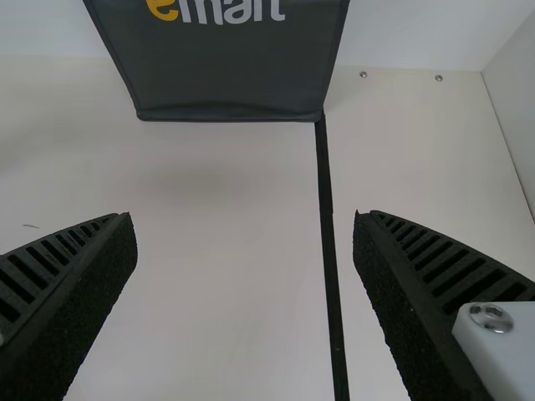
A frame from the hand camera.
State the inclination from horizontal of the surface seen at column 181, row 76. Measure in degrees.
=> 86
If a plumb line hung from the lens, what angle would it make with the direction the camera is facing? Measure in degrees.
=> 25
